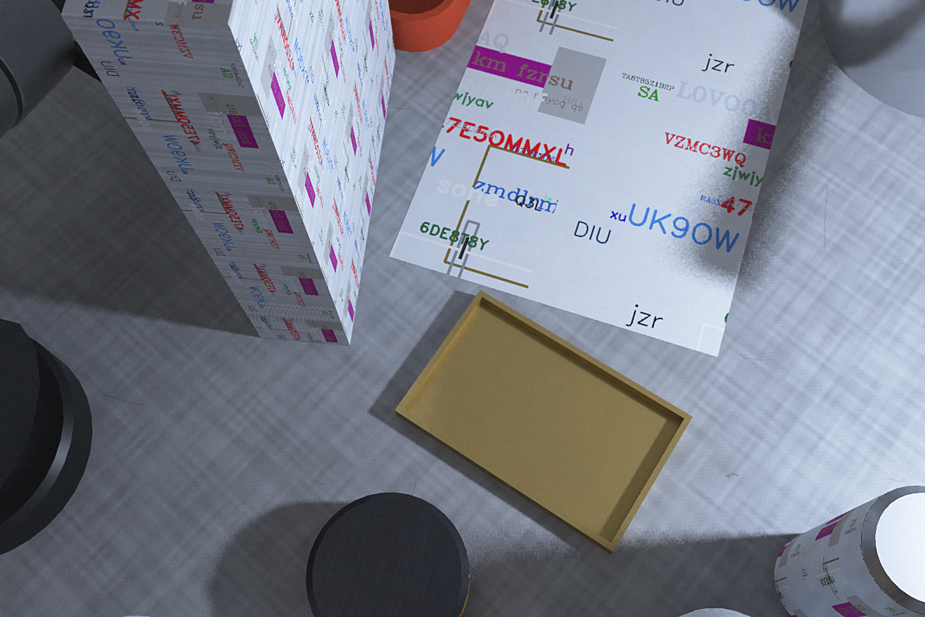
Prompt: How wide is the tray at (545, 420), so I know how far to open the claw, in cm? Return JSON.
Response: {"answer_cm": 9.2}

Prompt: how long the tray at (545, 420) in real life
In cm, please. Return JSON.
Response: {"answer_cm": 14.4}

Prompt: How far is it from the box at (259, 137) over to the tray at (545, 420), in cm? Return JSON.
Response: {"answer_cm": 26.1}

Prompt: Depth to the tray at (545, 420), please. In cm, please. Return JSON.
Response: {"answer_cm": 54.1}

